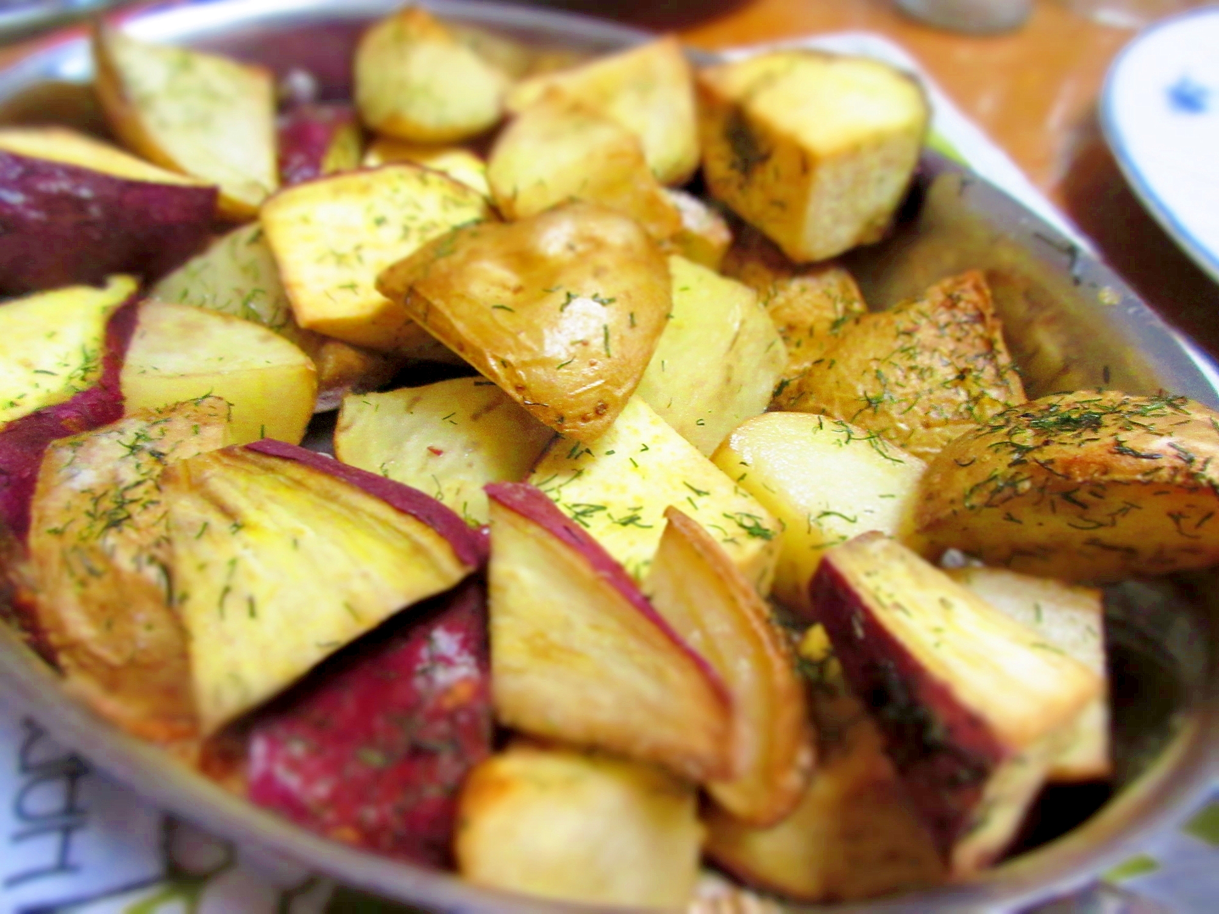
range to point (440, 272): 24.1 centimetres
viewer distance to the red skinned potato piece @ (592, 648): 18.7 centimetres
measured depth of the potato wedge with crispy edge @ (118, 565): 19.9 centimetres
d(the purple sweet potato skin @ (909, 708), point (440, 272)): 11.8 centimetres
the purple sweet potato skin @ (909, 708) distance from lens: 17.7 centimetres
